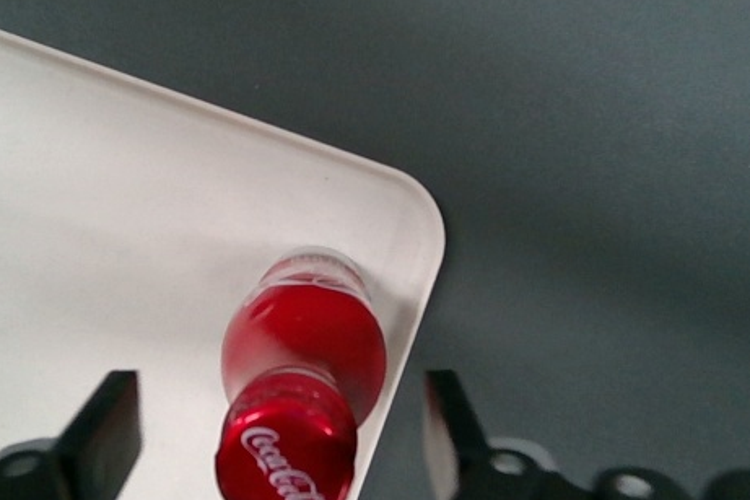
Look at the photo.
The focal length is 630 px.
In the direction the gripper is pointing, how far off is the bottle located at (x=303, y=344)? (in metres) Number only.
0.03
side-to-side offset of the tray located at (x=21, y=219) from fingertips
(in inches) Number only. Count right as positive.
-5
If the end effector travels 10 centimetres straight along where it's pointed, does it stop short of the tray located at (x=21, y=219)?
Yep.
